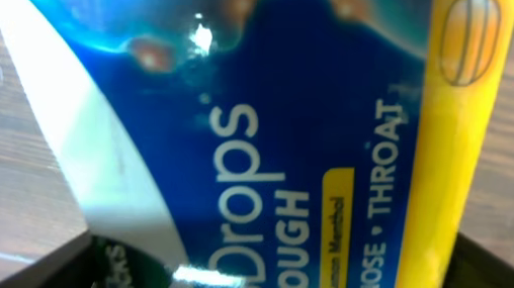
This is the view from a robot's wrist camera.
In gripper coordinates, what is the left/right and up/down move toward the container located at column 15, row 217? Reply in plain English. You'd move 173 millimeters to the left and 90 millimeters down.
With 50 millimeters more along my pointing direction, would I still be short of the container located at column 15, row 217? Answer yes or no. yes
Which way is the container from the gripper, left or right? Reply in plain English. Measured against the claw, the container lies left.
